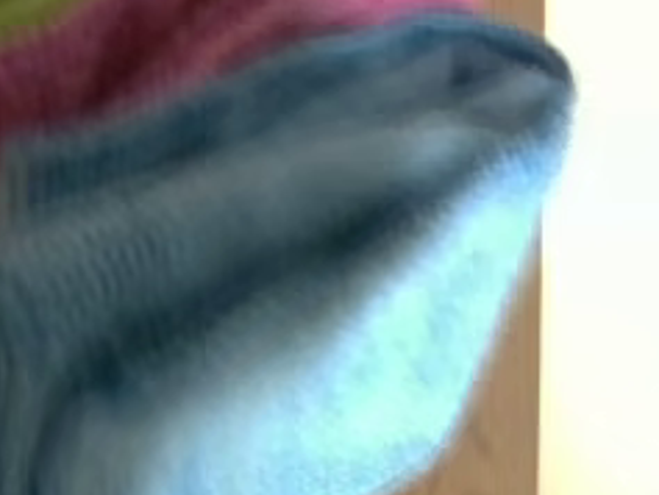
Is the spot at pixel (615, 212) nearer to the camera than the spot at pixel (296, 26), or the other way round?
The spot at pixel (296, 26).

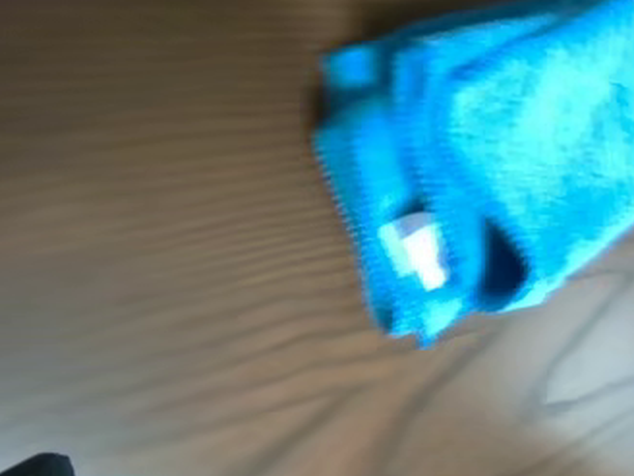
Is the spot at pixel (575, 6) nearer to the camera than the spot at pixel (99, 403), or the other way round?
The spot at pixel (99, 403).

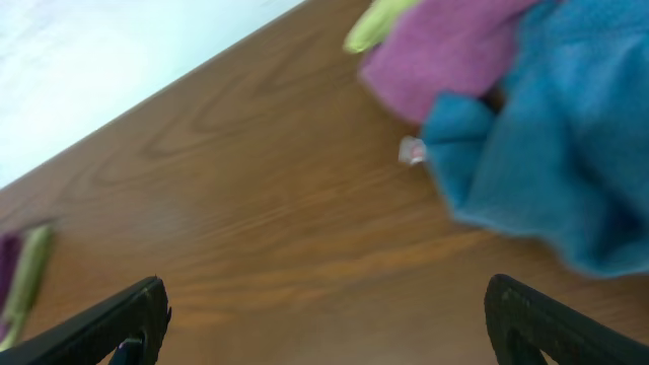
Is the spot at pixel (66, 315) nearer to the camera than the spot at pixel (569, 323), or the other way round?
The spot at pixel (569, 323).

